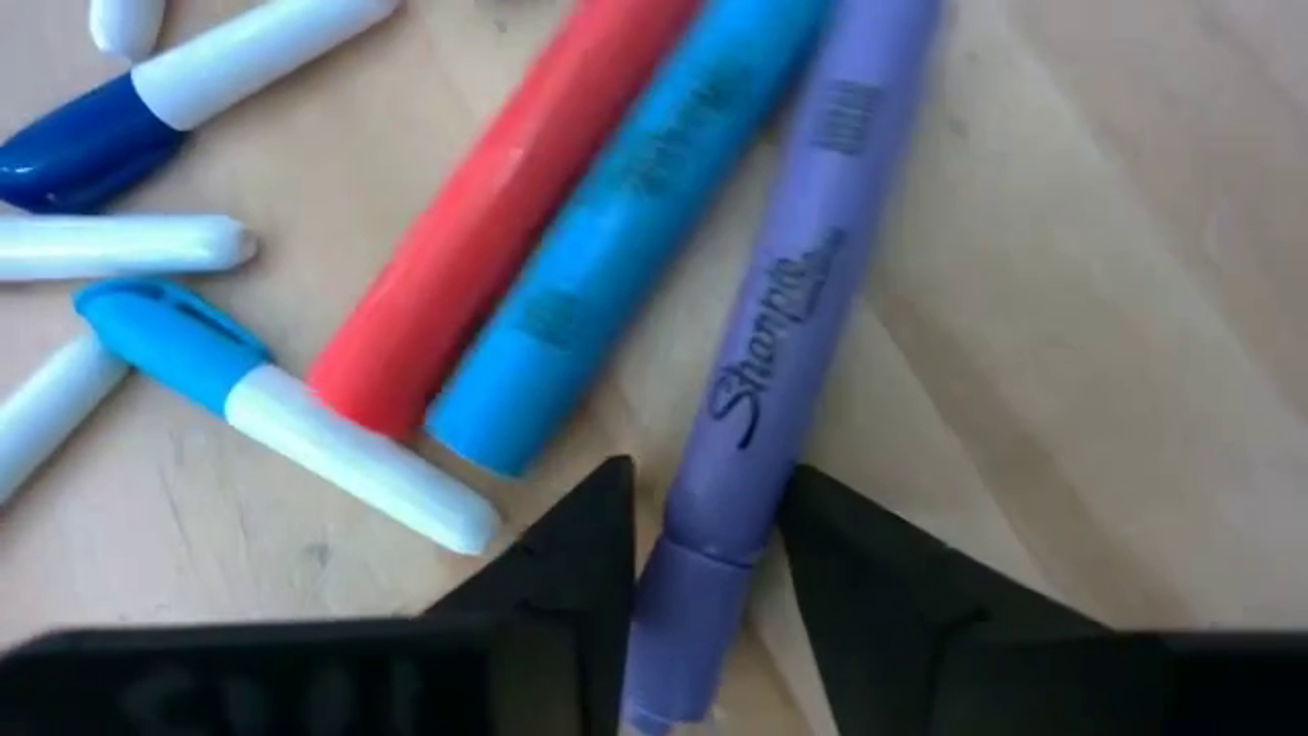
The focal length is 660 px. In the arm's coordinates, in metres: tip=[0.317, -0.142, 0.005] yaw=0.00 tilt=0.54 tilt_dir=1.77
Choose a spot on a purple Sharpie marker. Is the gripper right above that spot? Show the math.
Purple Sharpie marker: pixel (767, 389)
Spot straight below the gripper: (721, 489)
Gap right in the picture ~ 0.007 m
Gap up in the picture ~ 0.014 m
Picture right, in the arm's axes = (cos(yaw), sin(yaw)) = (cos(0.00), sin(0.00)) = (1.000, 0.000)
Picture up, in the arm's axes = (-sin(yaw), cos(yaw)) = (0.000, 1.000)
Move = gap right * picture right + gap up * picture up = 0.007 * (1.000, 0.000) + 0.014 * (0.000, 1.000) = (0.007, 0.014) m
Target = tip + move = (0.317, -0.142) + (0.007, 0.014) = (0.324, -0.128) m
Length of the move = sqrt(0.007**2 + 0.014**2) = 0.016 m
Lined up (within 0.02 m)? 0.016 < 0.02, so yes
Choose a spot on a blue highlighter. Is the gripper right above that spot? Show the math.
Blue highlighter: pixel (612, 258)
Spot straight below the gripper: (721, 489)
Gap right in the picture ~ -0.014 m
Gap up in the picture ~ 0.033 m
Picture right, in the arm's axes = (cos(yaw), sin(yaw)) = (cos(0.00), sin(0.00)) = (1.000, 0.000)
Picture up, in the arm's axes = (-sin(yaw), cos(yaw)) = (0.000, 1.000)
Move = gap right * picture right + gap up * picture up = -0.014 * (1.000, 0.000) + 0.033 * (0.000, 1.000) = (-0.014, 0.033) m
Target = tip + move = (0.317, -0.142) + (-0.014, 0.033) = (0.303, -0.109) m
Length of the move = sqrt((-0.014)**2 + 0.033**2) = 0.036 m
Lined up (within 0.02 m)? 0.036 >= 0.02, so no
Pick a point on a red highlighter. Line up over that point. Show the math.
Red highlighter: pixel (491, 205)
Spot straight below the gripper: (721, 489)
Gap right in the picture ~ -0.034 m
Gap up in the picture ~ 0.043 m
Picture right, in the arm's axes = (cos(yaw), sin(yaw)) = (cos(0.00), sin(0.00)) = (1.000, 0.000)
Picture up, in the arm's axes = (-sin(yaw), cos(yaw)) = (0.000, 1.000)
Move = gap right * picture right + gap up * picture up = -0.034 * (1.000, 0.000) + 0.043 * (0.000, 1.000) = (-0.034, 0.043) m
Target = tip + move = (0.317, -0.142) + (-0.034, 0.043) = (0.283, -0.099) m
Length of the move = sqrt((-0.034)**2 + 0.043**2) = 0.055 m
Lined up already (within 0.02 m)? 0.055 >= 0.02, so no
